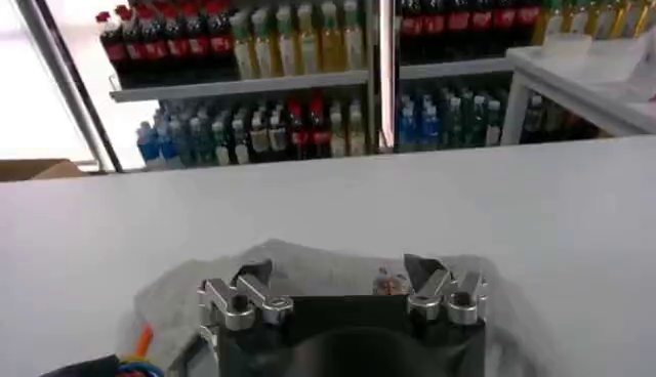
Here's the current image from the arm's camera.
Of the two, the T-shirt located at (309,261) and the spot at (18,240), the farther is the spot at (18,240).
Measured from the camera, the spot at (248,276) is 17.1 cm away.
The spot at (385,108) has a depth from the camera of 105.7 cm.
Looking through the camera, the spot at (247,208) is about 37.1 cm away.
The z-distance from the camera to the spot at (631,145) is 42.1 cm.
The spot at (195,237) is at a depth of 33.7 cm.
The spot at (637,359) sits 20.6 cm from the camera.
The Euclidean distance from the T-shirt located at (309,261) to the spot at (195,237) measures 12.4 cm.
